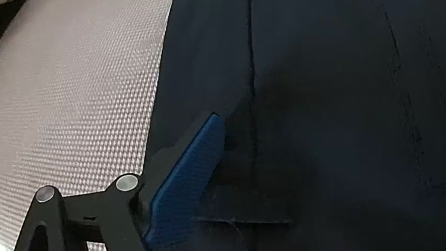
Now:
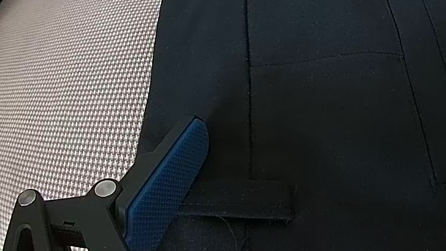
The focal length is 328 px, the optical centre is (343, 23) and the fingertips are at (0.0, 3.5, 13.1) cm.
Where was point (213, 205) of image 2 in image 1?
[222, 211]
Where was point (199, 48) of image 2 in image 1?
[204, 67]
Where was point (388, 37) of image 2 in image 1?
[385, 49]
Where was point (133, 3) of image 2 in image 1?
[141, 21]
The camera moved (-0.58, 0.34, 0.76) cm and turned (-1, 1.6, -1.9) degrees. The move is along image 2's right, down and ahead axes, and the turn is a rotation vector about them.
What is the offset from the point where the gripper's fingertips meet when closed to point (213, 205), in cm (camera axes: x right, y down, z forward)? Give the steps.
In image 1: (222, 211)
Lens distortion: too large to triangulate
Estimated depth ≈ 9.3 cm
Right of the camera ≈ -4.4 cm
Down from the camera ≈ 6.2 cm
Offset = (right, down, depth) - fingertips = (-4.4, 6.2, 9.3) - (0.0, 3.5, 13.1) = (-4.4, 2.7, -3.8) cm
Between the fingers? maybe
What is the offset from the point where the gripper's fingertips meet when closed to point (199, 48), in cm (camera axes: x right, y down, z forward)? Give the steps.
In image 1: (204, 67)
Lens distortion: too large to triangulate
Estimated depth ≈ 13.6 cm
Right of the camera ≈ -6.4 cm
Down from the camera ≈ 1.1 cm
Offset = (right, down, depth) - fingertips = (-6.4, 1.1, 13.6) - (0.0, 3.5, 13.1) = (-6.4, -2.4, 0.5) cm
Between the fingers? no
